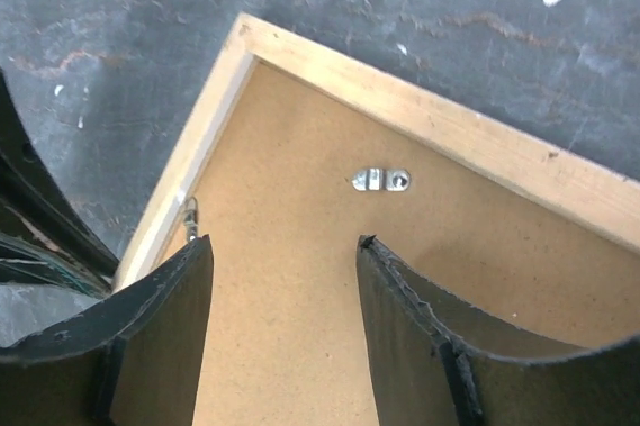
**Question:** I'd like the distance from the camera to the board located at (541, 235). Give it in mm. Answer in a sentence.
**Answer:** The camera is 151 millimeters from the board.

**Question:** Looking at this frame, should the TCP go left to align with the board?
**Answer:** no

